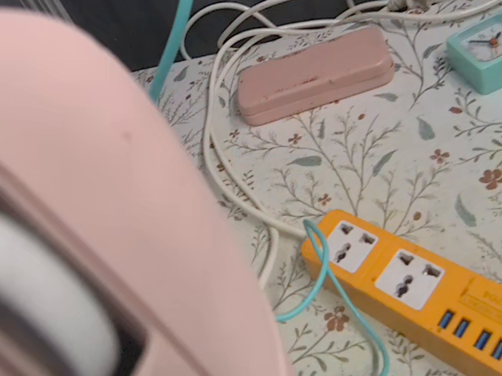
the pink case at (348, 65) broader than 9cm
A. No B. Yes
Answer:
A
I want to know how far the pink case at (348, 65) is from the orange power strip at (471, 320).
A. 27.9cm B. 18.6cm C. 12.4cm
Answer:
A
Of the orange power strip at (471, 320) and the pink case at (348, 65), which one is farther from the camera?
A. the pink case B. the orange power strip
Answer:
A
